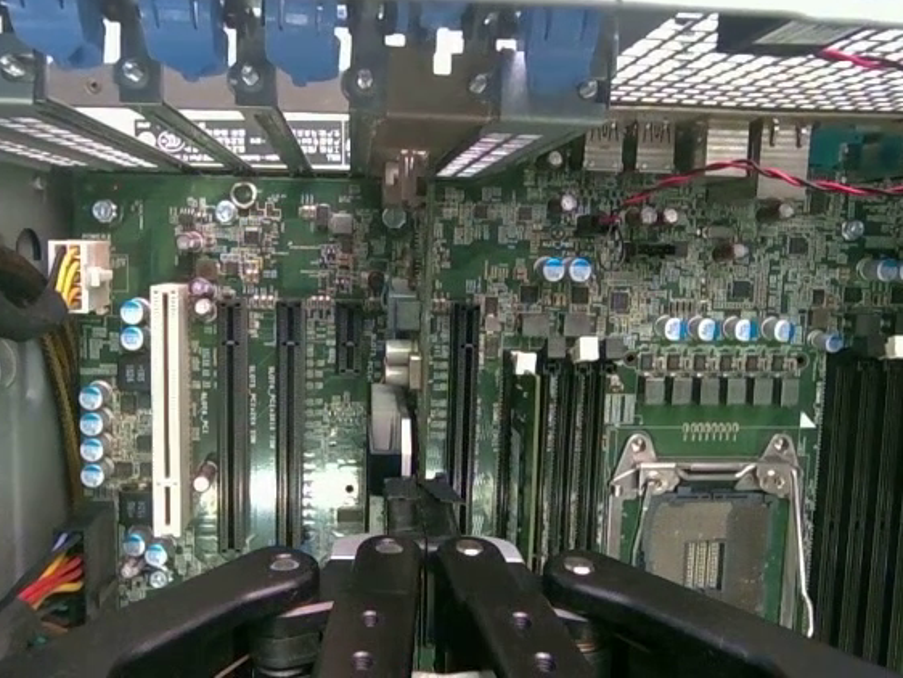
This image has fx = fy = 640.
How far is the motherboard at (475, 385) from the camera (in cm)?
23.5
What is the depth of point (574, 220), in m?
0.227
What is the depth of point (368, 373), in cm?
22.8
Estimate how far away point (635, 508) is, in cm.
23.6
